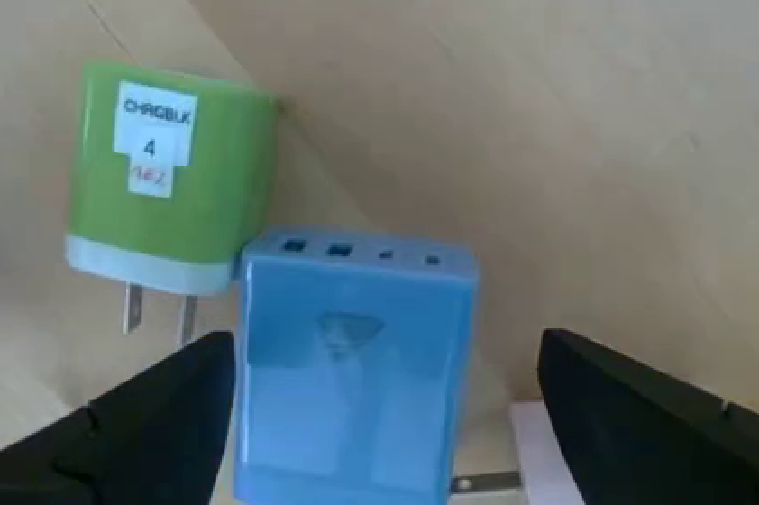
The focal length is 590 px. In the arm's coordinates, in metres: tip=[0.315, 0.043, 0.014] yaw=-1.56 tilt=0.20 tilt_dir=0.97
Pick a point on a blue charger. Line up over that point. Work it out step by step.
Blue charger: pixel (352, 377)
Where the gripper would land: (399, 359)
Gap right in the image ~ -0.008 m
Gap up in the image ~ -0.002 m
Image right, in the arm's axes = (cos(yaw), sin(yaw)) = (cos(-1.56), sin(-1.56)) = (0.011, -1.000)
Image up, in the arm's axes = (-sin(yaw), cos(yaw)) = (1.000, 0.011)
Move = gap right * image right + gap up * image up = -0.008 * (0.011, -1.000) + (-0.002) * (1.000, 0.011) = (-0.002, 0.008) m
Target = tip + move = (0.315, 0.043) + (-0.002, 0.008) = (0.313, 0.051) m
Length of the move = sqrt((-0.002)**2 + 0.008**2) = 0.008 m
Already lined up (within 0.02 m)? 0.008 < 0.02, so yes
